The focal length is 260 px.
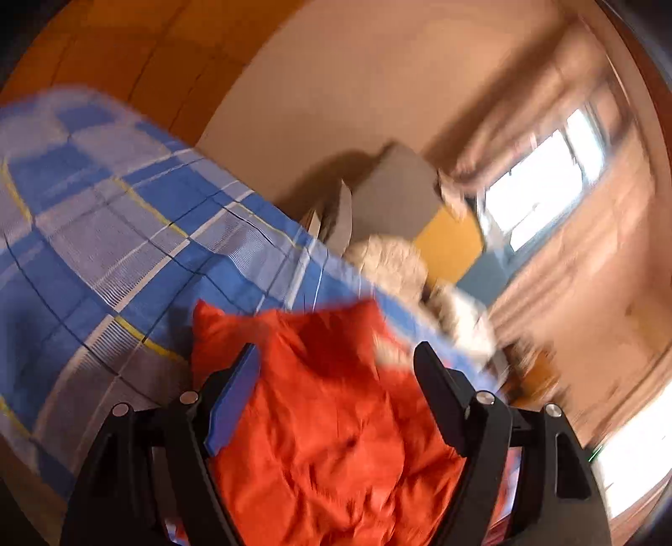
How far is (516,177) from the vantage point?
4.051 feet

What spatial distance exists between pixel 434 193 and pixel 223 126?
122.6 centimetres

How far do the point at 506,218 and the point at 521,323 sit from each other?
2.474 feet

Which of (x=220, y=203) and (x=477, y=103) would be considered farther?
(x=477, y=103)

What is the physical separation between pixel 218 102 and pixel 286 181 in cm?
65.5

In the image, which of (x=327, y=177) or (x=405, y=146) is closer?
(x=405, y=146)

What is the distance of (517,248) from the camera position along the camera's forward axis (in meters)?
1.399

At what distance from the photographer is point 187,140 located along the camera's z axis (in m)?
1.131

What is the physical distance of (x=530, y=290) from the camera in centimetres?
136.2

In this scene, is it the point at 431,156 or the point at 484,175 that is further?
the point at 431,156

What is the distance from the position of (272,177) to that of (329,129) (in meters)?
0.420

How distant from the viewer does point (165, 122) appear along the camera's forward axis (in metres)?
0.803

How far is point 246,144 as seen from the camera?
126.8cm

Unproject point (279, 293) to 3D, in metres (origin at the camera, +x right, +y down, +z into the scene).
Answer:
(-0.073, 0.015, 0.330)

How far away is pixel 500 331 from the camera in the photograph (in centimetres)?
156.9

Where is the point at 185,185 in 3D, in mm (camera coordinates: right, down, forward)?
(-231, -147, 328)

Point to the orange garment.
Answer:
(328, 420)

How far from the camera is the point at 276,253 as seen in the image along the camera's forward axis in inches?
14.98
